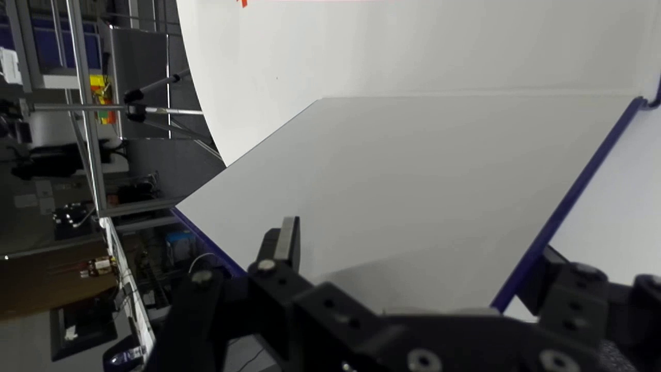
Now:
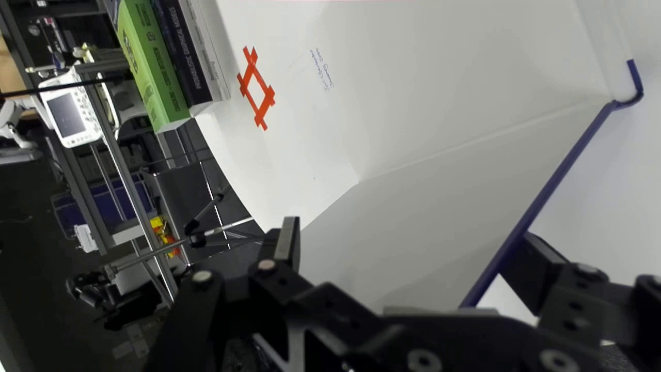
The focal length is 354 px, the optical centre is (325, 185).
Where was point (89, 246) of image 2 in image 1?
[12, 77]
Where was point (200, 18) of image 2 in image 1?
out of view
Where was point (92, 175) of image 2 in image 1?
[40, 5]
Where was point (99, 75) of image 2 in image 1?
out of view
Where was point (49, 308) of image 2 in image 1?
out of view
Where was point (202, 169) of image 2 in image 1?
[167, 43]
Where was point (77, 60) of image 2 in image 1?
out of view
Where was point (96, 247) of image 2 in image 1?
[20, 81]
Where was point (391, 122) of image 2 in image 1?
[379, 32]
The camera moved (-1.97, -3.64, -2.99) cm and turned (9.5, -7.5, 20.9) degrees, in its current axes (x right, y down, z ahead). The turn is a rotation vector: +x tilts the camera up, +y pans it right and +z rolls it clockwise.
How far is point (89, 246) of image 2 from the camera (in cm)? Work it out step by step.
Same point in image 1: (12, 77)
Lens distortion: small
Without the rotation = (12, 77) rotated by (-9.5, 7.5, -20.9) degrees = (83, 242)
Disparity in x = 83 − 89 = -6 px, too small to triangulate
Estimated depth ≈ 258.4 cm
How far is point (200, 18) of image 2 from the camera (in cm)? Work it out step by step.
Same point in image 1: out of view, so can't triangulate
Estimated depth ≈ 67.9 cm
